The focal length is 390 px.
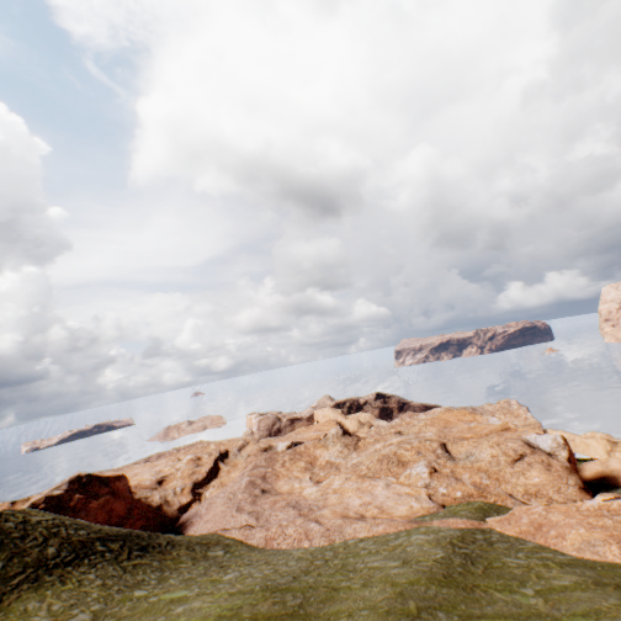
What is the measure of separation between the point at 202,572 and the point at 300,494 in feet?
55.9

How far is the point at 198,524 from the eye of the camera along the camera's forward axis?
45.9 m

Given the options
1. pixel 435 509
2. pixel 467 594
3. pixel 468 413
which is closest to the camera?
pixel 467 594

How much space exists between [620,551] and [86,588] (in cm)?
2755

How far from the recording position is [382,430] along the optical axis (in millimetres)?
67671

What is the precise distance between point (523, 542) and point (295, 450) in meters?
40.9

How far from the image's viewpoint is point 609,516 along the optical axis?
2219 centimetres

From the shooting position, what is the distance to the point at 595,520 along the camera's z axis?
22.1 meters

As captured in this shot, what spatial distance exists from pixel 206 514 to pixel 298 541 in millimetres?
21132

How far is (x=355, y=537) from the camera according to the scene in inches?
1164

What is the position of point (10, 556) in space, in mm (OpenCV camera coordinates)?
(-16027, 13417, 23254)

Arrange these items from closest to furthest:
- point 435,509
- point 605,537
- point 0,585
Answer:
point 605,537 < point 0,585 < point 435,509

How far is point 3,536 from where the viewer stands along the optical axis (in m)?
24.7

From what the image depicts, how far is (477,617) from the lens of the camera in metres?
14.1

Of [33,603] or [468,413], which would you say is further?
[468,413]

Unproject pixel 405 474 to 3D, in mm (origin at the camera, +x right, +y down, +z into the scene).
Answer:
(9852, 16874, 39705)

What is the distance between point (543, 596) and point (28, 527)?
1141 inches

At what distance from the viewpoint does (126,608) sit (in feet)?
67.4

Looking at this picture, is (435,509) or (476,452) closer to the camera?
(435,509)

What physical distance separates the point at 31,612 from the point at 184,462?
50641mm

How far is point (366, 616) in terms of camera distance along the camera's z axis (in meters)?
14.9

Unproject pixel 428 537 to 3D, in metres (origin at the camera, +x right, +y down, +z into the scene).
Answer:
(7.55, 14.50, 24.83)

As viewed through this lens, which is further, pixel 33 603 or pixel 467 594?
pixel 33 603
